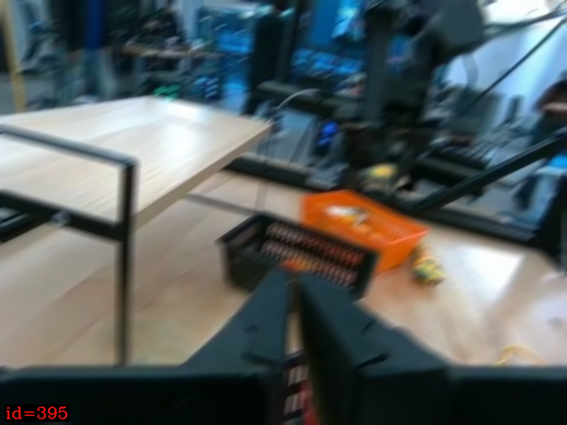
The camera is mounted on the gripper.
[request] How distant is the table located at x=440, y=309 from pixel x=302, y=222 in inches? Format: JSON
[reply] {"result_in": 8.6}
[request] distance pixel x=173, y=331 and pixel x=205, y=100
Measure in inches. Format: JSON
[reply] {"result_in": 151.9}
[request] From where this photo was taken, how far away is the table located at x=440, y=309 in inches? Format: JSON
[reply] {"result_in": 18.7}
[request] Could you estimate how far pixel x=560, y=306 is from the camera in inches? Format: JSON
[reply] {"result_in": 21.7}
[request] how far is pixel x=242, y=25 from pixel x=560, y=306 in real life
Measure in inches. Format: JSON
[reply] {"result_in": 151.5}
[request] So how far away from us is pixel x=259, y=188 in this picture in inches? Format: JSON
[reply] {"result_in": 29.2}
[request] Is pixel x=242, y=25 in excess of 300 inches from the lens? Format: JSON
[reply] {"result": false}
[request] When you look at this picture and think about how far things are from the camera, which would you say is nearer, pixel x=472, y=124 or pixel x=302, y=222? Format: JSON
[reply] {"result": "pixel x=472, y=124"}
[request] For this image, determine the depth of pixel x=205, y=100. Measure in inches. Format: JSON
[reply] {"result_in": 153.9}
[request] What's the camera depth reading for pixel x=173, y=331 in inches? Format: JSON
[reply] {"result_in": 13.4}
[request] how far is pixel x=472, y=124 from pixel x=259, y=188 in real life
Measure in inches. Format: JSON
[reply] {"result_in": 14.9}
